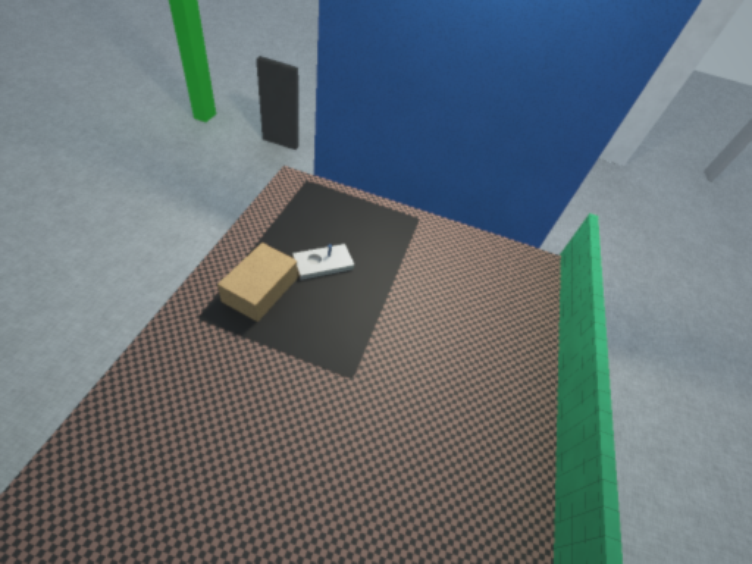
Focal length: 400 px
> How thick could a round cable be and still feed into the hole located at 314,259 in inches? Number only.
1.2
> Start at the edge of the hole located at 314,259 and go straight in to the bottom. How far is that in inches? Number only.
0.5
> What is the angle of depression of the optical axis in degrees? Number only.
50
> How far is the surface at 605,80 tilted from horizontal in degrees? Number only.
90
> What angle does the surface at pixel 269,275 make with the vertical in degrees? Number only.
89
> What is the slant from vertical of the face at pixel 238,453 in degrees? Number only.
90
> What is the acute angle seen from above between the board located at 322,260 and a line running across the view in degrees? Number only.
22
